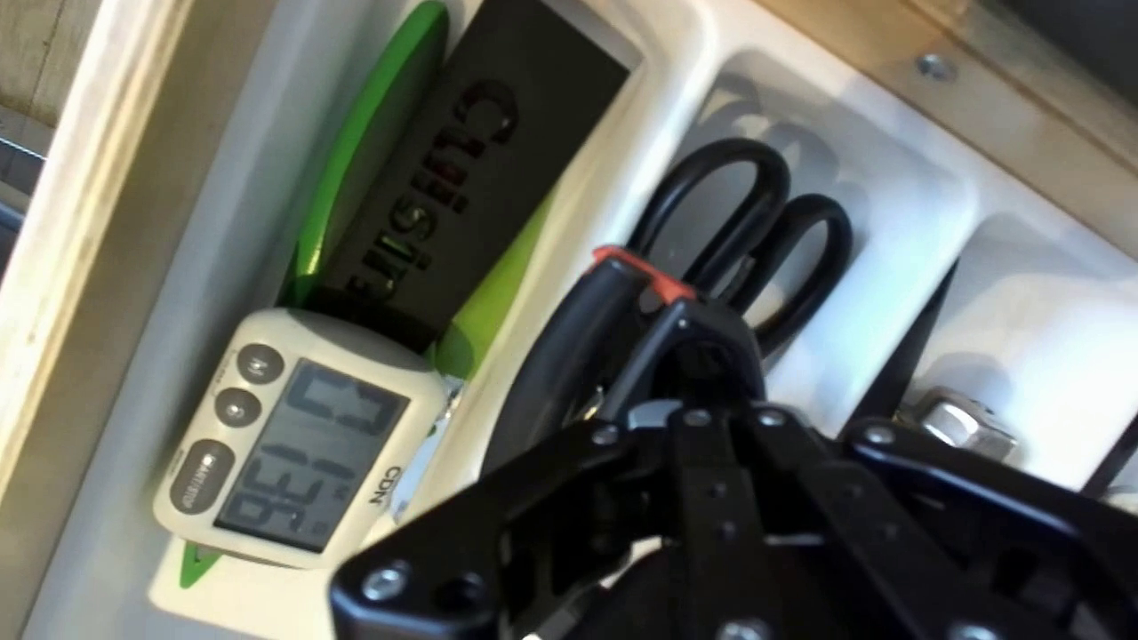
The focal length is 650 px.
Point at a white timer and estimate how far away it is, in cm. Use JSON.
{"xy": [322, 405], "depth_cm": 19.0}
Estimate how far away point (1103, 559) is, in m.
0.09
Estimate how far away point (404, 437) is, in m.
0.20
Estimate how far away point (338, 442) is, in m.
0.20
